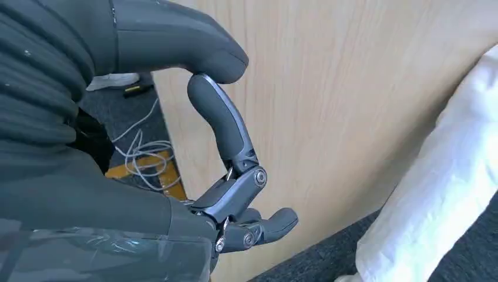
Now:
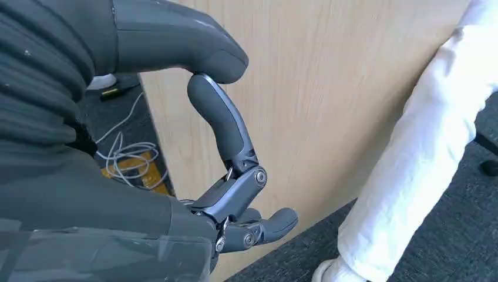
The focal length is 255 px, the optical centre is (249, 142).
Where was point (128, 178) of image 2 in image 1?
[146, 176]
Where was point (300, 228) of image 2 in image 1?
[316, 238]
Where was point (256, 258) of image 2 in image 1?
[269, 266]
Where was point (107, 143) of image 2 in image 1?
[127, 140]
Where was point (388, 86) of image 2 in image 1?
[420, 96]
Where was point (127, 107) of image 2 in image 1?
[149, 104]
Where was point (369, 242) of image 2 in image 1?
[390, 262]
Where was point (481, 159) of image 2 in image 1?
out of view
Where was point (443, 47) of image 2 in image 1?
[487, 55]
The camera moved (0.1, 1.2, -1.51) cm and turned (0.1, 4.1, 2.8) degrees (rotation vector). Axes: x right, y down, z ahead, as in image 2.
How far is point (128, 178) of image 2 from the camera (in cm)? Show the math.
In image 1: (146, 176)
Lens distortion: small
Corrected for the turn = (146, 176) rotated by (-0.1, -4.1, -2.8) degrees = (126, 183)
Parallax in y = 183 - 178 = 5 px, too small to triangulate
Depth ≈ 77.3 cm
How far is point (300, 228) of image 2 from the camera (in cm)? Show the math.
In image 1: (316, 238)
Lens distortion: small
Corrected for the turn = (316, 238) rotated by (-0.1, -4.1, -2.8) degrees = (301, 234)
Parallax in y = 234 - 228 = 6 px, too small to triangulate
Depth ≈ 66.8 cm
